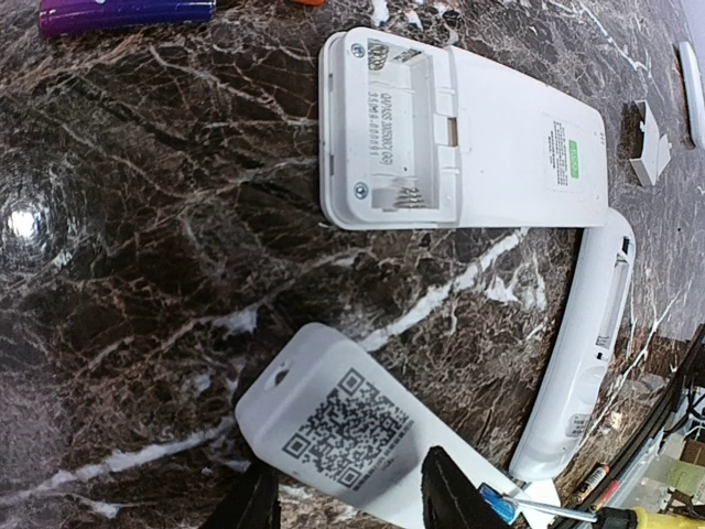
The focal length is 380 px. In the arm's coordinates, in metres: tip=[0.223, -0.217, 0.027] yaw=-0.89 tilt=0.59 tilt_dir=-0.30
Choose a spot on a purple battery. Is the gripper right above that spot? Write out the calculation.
Purple battery: at (62, 17)
Where the gripper would land: (352, 466)
Gap right in the image ≈ -0.068 m
Gap up in the image ≈ 0.115 m
Image right, in the arm's axes = (cos(yaw), sin(yaw)) = (cos(-0.89), sin(-0.89)) = (0.629, -0.777)
Image up, in the arm's axes = (-sin(yaw), cos(yaw)) = (0.777, 0.629)
Move = gap right × image right + gap up × image up = -0.068 × (0.629, -0.777) + 0.115 × (0.777, 0.629) = (0.047, 0.125) m
Goal = tip + move = (0.223, -0.217) + (0.047, 0.125) = (0.270, -0.092) m
Distance to move = √(0.047² + 0.125²) = 0.134 m
Lined up (within 0.02 m)? 0.134 ≥ 0.02, so no
